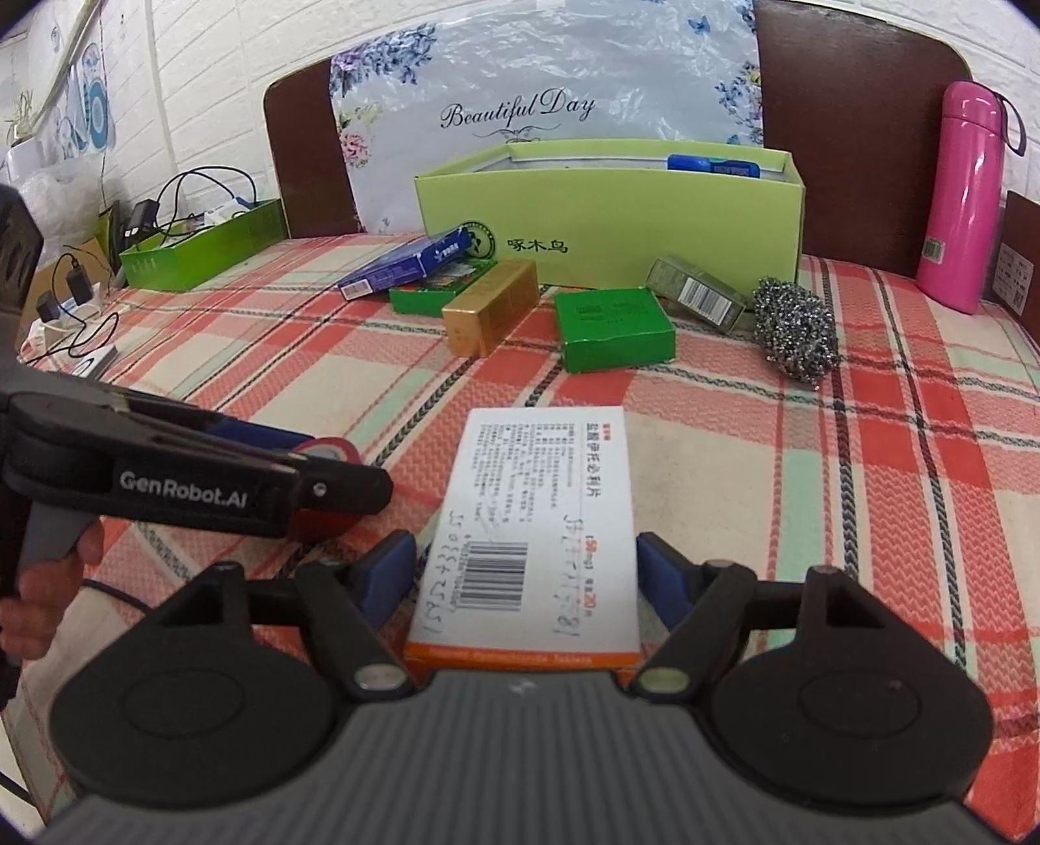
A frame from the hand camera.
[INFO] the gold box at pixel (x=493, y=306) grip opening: 3.7 centimeters
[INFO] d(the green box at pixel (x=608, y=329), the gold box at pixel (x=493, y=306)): 7.0 centimeters
